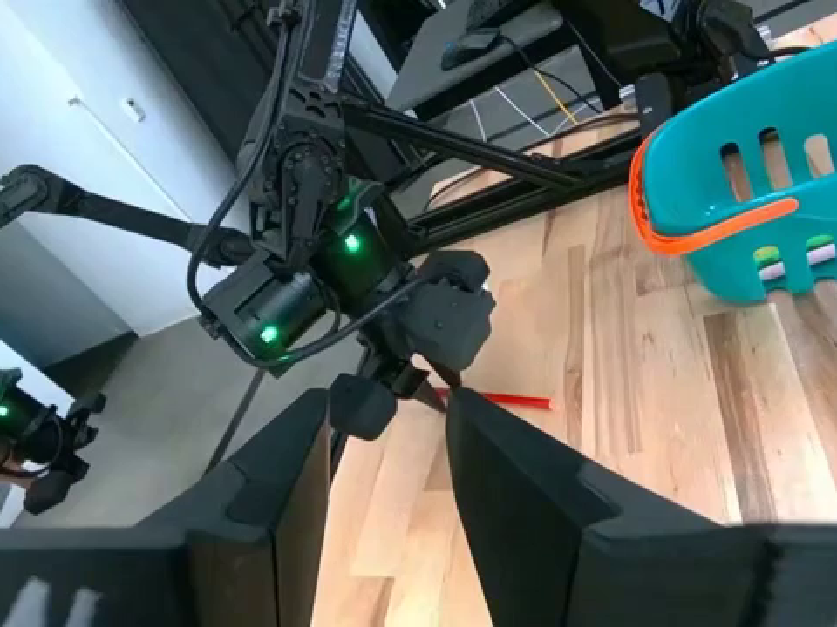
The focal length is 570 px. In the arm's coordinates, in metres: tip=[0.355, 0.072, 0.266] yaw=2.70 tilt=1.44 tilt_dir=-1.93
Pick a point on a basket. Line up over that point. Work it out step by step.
Basket: pixel (794, 235)
Going straight down, the gripper lands: below the image
Gap right in the image: about 0.193 m
Gap up in the image: about 0.240 m
Image right, in the arm's axes = (cos(yaw), sin(yaw)) = (cos(2.70), sin(2.70)) = (-0.904, 0.427)
Image up, in the arm's axes = (-sin(yaw), cos(yaw)) = (-0.427, -0.904)
Move = gap right * image right + gap up * image up = 0.193 * (-0.904, 0.427) + 0.240 * (-0.427, -0.904) = (-0.277, -0.135) m
New position = tip + move = (0.355, 0.072) + (-0.277, -0.135) = (0.078, -0.063) m
Distance to move = sqrt((-0.277)^2 + (-0.135)^2) = 0.308 m
Lined up before the move (within 0.02 m)? 0.308 >= 0.02, so no
